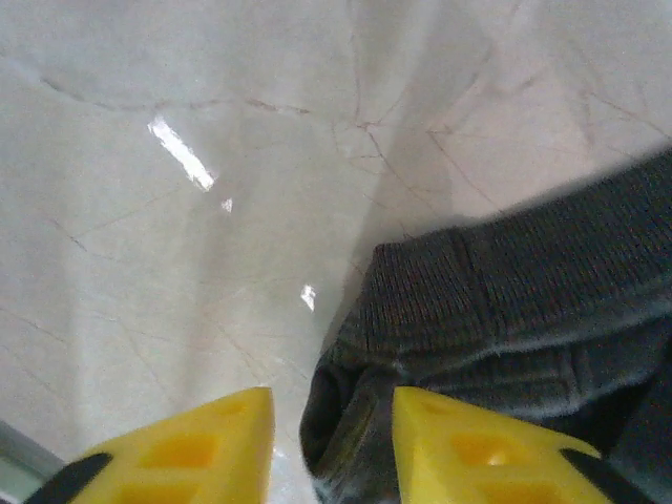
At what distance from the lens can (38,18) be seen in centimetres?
7.8

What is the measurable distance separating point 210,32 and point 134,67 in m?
0.017

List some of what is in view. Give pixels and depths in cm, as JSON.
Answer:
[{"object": "dark t-shirt", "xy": [525, 305], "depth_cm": 8.5}]

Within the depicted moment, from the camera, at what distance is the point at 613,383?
0.301 feet

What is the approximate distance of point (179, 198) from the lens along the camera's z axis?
95mm

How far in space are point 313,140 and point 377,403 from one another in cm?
6.0

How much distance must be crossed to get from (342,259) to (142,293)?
2.13 inches

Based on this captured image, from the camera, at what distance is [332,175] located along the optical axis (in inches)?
3.58

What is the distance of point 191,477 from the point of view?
2.27 inches

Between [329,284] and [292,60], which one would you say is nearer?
[292,60]

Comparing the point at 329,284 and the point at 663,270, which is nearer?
the point at 663,270

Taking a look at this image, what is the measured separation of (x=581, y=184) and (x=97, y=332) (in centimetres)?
12.9

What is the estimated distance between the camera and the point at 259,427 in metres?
0.073

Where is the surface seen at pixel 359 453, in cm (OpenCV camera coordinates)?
(0.7, 4.7, 9.6)

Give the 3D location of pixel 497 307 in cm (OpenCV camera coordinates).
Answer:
(3.5, 1.1, 8.6)

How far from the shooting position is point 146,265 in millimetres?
104

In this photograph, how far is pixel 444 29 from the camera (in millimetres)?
76
